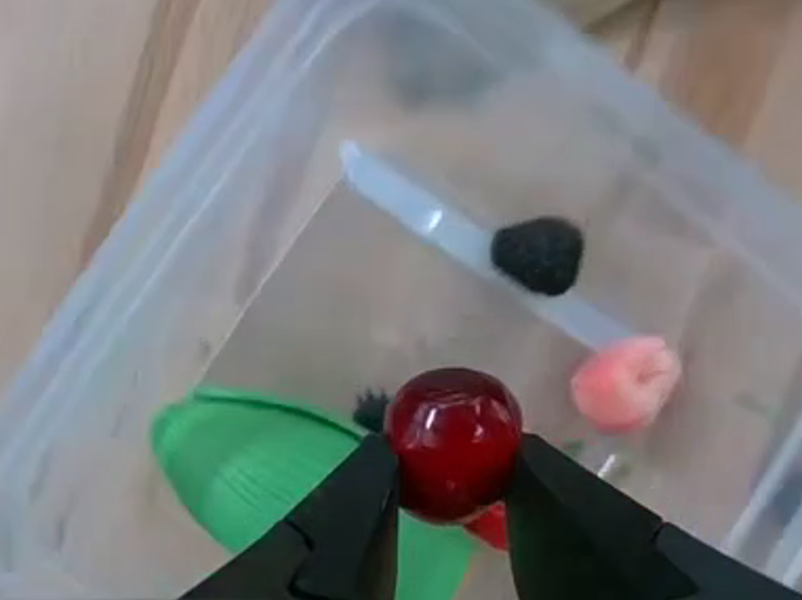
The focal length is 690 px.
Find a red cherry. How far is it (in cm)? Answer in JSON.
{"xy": [453, 415], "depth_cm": 9.6}
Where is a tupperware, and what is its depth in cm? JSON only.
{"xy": [417, 121], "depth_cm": 20.9}
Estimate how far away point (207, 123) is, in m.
0.201
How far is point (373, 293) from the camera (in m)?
0.210
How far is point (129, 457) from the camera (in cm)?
20.3
